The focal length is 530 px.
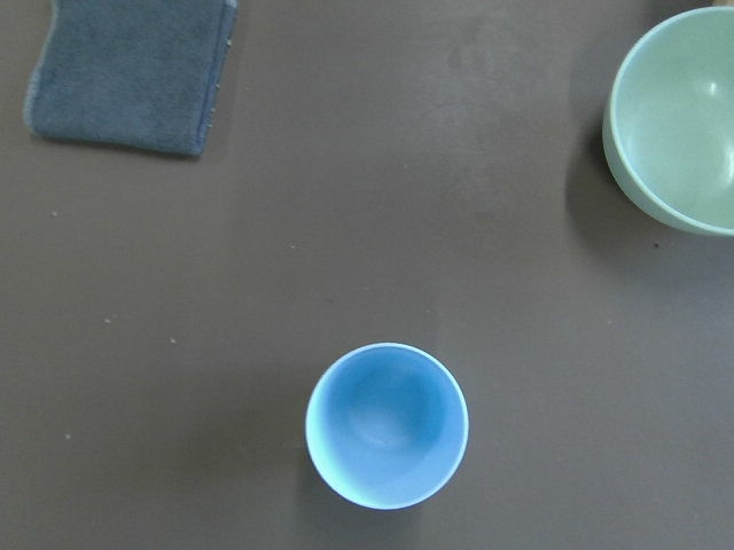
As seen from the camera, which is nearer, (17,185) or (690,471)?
(690,471)

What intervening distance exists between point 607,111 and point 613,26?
10.4 cm

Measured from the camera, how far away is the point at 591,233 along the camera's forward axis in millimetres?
343

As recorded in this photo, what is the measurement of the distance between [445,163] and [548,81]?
0.296 feet

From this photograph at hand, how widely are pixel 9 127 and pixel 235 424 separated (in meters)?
0.263

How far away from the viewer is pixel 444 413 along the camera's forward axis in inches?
11.32

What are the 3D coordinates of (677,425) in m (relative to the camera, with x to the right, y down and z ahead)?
(0.189, 0.093, 0.324)

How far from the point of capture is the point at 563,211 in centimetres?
34.6

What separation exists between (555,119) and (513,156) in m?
0.038

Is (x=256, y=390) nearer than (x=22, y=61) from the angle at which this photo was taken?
Yes

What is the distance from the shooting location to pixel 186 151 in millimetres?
354

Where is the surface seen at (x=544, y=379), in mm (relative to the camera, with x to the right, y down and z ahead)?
(110, 67, 332)

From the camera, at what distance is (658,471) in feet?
1.053

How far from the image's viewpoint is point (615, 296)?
13.25 inches

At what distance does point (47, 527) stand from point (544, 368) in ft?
1.077

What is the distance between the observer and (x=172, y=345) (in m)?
0.345

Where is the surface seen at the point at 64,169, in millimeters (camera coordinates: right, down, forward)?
(-209, -72, 365)

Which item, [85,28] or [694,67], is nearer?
[694,67]

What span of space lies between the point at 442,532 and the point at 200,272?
224mm

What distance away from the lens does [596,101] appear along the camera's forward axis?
355 mm

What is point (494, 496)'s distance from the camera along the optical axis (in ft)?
1.061
